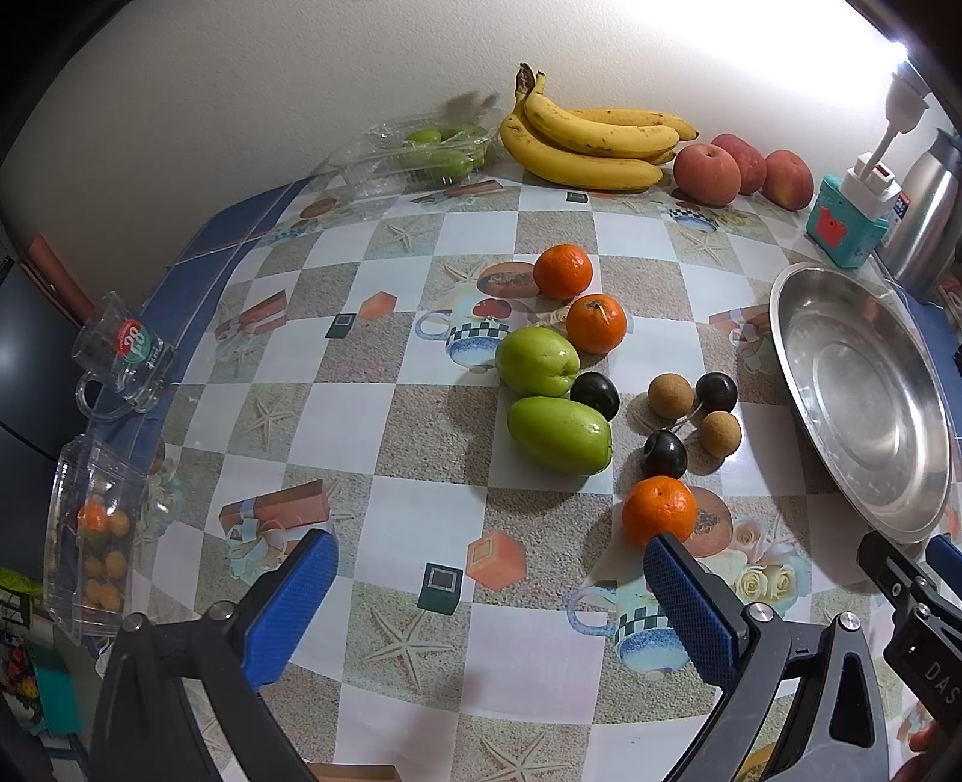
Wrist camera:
What is the position of the tangerine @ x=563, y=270 expressed in the camera frame? Axes: x right, y down, z forward. Answer in centimeters.
Answer: (4.9, -9.9, 22.1)
Measured from the camera, what are the coordinates of the green apple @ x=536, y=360 along x right, y down, z forward? Please use centimeters.
Answer: (2.5, -3.2, 18.3)
